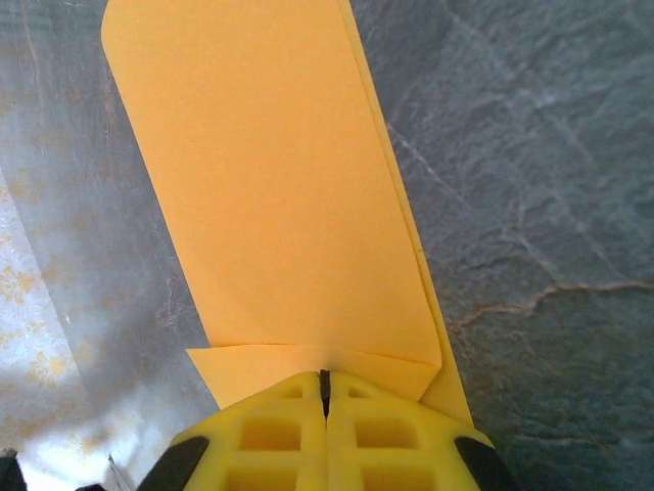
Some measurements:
### Which of these is closer to the viewer: the spot at pixel 173,445 or the spot at pixel 130,190?
spot at pixel 173,445

### The spot at pixel 34,276 and the spot at pixel 13,131: which one is nearer to the camera?
spot at pixel 13,131

### Find the real distance, not the image one, between the spot at pixel 521,476 and the spot at pixel 13,131. Give it in m. No need to be exact. Digits only.
0.45

